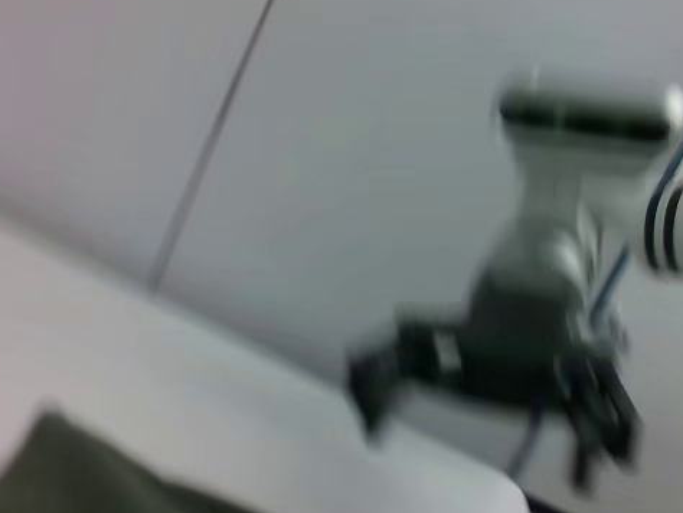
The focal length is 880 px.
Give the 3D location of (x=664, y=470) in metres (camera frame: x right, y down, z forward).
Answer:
(0.831, 0.551, 2.242)

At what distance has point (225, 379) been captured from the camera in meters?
0.69

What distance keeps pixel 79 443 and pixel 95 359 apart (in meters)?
0.26

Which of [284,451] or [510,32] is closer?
[284,451]

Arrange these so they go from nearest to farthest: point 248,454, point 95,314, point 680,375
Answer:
point 248,454 < point 95,314 < point 680,375

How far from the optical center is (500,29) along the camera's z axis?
0.78 metres

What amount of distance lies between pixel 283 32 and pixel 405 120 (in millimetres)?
133

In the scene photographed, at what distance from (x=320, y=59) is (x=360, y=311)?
0.769 ft

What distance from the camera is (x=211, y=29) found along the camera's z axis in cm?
79.5

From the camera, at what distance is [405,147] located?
0.80 m

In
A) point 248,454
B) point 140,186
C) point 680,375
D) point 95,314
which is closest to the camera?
point 248,454

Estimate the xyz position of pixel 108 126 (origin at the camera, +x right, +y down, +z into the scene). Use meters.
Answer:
(-0.213, -0.120, 0.819)

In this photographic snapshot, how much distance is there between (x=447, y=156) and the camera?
0.80m

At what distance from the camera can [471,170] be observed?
2.622ft

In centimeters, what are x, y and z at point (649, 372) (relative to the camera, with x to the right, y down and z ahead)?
(77.8, 29.4, 221.0)

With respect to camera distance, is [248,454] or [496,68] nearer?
[248,454]

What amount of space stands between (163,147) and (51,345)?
0.27 meters

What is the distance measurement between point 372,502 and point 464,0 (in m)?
0.44

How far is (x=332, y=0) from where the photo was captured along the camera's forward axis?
0.78 metres

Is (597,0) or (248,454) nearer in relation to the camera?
(248,454)

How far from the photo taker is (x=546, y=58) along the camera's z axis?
0.78 metres

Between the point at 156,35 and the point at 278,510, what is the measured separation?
1.517 ft

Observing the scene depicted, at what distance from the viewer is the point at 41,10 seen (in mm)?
806
